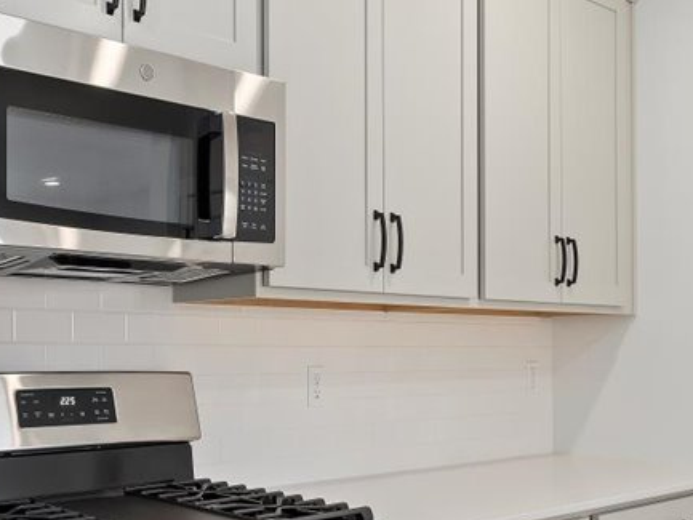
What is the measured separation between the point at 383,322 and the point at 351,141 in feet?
2.39

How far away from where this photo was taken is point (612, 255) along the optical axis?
359 centimetres

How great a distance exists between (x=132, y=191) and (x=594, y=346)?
2276 millimetres

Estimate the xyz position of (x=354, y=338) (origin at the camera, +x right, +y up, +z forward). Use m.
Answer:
(0.01, -0.23, 2.99)

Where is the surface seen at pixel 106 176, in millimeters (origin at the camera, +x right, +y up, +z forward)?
(-471, 164, 1936)

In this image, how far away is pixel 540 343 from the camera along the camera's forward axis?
151 inches

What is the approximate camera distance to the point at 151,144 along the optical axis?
2.03 m

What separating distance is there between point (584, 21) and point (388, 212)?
4.07 feet

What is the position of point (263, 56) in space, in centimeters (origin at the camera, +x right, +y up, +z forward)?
(-20, 46, 234)

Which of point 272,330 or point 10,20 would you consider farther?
point 272,330

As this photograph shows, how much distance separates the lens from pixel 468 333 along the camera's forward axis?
3.47 m

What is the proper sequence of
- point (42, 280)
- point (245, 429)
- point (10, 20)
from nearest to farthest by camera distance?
point (10, 20) → point (42, 280) → point (245, 429)

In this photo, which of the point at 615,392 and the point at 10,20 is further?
the point at 615,392

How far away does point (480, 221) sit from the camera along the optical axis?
3.00 meters

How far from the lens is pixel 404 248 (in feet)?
8.88

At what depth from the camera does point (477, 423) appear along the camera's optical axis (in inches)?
137

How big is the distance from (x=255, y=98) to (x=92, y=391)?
2.41 feet

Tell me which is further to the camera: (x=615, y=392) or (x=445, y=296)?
(x=615, y=392)

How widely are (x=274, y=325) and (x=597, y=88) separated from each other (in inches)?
58.4

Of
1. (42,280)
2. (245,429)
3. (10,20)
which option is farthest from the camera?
(245,429)

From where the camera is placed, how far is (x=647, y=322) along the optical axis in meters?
3.70

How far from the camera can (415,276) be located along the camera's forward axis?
274 cm

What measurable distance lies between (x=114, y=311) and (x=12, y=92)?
2.31 ft
